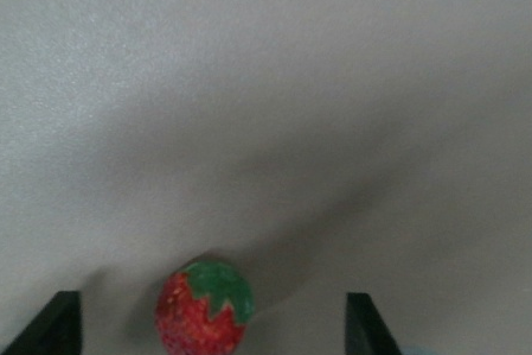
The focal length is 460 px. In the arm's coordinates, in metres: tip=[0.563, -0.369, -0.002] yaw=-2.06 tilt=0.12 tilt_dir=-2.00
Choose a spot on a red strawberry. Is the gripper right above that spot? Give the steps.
Red strawberry: pixel (204, 311)
Going straight down, the gripper lands at: (214, 303)
Gap right in the picture ≈ -0.004 m
Gap up in the picture ≈ 0.003 m
Picture right, in the arm's axes = (cos(yaw), sin(yaw)) = (cos(-2.06), sin(-2.06)) = (-0.470, -0.883)
Picture up, in the arm's axes = (-sin(yaw), cos(yaw)) = (0.883, -0.470)
Move = gap right × picture right + gap up × picture up = -0.004 × (-0.470, -0.883) + 0.003 × (0.883, -0.470) = (0.005, 0.002) m
Goal = tip + move = (0.563, -0.369) + (0.005, 0.002) = (0.568, -0.367) m
Length of the move = √(0.005² + 0.002²) = 0.005 m
Lined up (within 0.02 m)? 0.005 < 0.02, so yes
